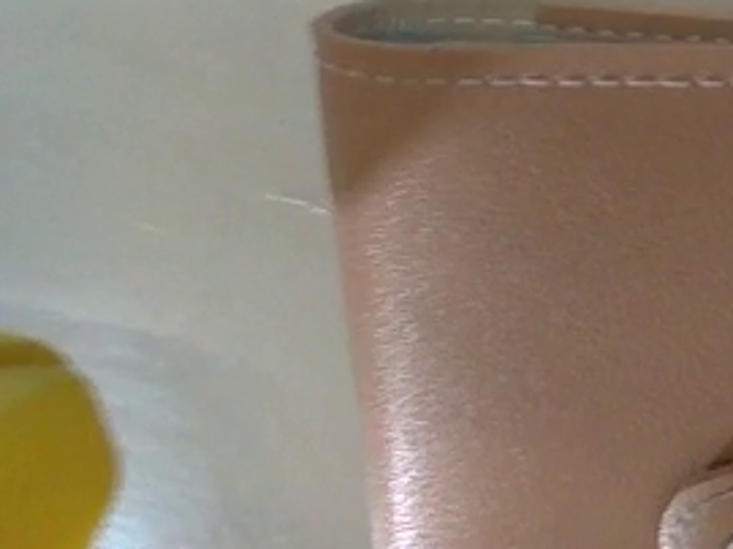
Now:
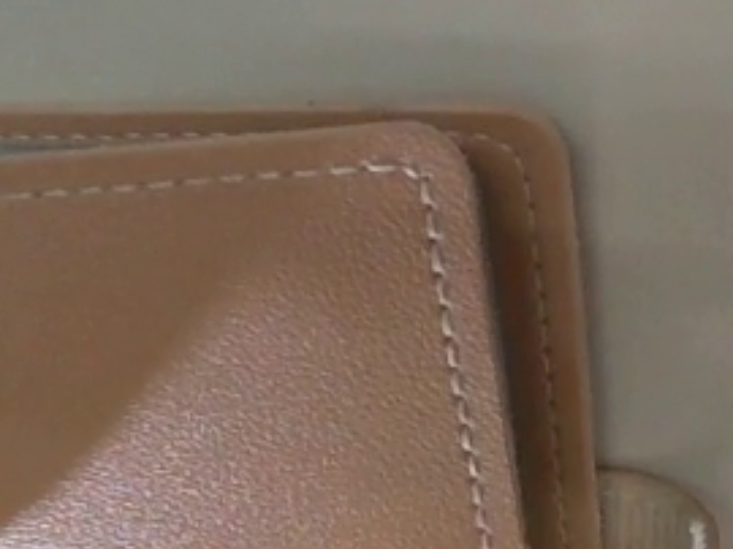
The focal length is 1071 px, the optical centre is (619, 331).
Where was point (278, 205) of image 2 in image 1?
out of view
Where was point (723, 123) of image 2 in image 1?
out of view
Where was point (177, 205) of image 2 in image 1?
out of view
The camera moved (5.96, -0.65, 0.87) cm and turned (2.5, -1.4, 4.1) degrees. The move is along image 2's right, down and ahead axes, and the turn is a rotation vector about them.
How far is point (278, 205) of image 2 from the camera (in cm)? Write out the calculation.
Match in image 1: out of view, so can't triangulate
Depth ~ 8.9 cm
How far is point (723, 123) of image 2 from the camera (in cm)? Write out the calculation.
Match in image 1: out of view, so can't triangulate
Depth ~ 9.5 cm
